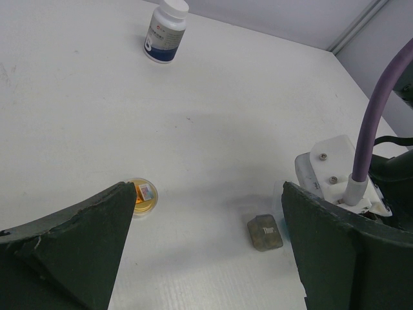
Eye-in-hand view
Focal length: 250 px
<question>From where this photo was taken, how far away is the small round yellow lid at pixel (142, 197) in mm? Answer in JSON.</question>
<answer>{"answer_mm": 253}</answer>
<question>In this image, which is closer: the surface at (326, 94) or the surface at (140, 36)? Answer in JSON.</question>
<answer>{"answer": "surface at (140, 36)"}</answer>
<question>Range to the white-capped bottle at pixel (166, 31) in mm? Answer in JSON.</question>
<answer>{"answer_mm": 356}</answer>
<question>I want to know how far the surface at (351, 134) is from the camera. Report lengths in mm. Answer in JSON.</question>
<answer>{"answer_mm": 552}</answer>
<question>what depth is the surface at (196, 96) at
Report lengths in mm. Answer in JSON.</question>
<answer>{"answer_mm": 395}</answer>
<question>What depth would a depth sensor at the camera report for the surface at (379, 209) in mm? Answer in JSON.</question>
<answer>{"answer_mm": 195}</answer>
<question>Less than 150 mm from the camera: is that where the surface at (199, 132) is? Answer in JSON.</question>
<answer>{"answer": false}</answer>
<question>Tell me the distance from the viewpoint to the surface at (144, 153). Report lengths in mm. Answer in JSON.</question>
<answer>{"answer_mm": 298}</answer>
